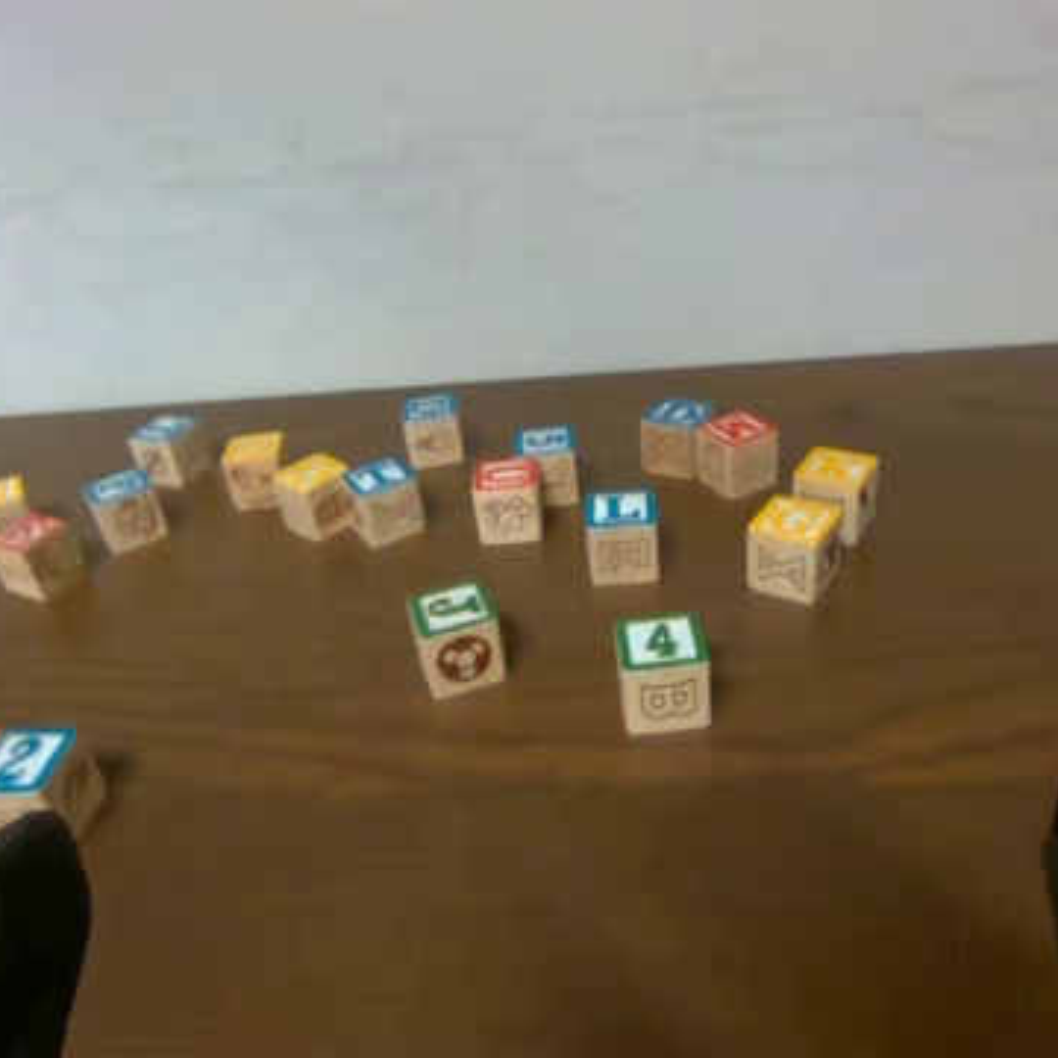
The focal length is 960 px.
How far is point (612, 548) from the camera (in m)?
0.41
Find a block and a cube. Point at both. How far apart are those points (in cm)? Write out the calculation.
Block: at (451, 615), depth ~ 36.3 cm
Cube: at (797, 524), depth ~ 38.7 cm
Gap across the image ~ 14.2 cm
Depth gap = 38.7 - 36.3 = 2.4 cm
Distance = sqrt(gap across the image**2 + depth gap**2) = sqrt(14.2**2 + 2.4**2) = 14.4 cm
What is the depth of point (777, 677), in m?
0.36
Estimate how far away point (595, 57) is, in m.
0.52
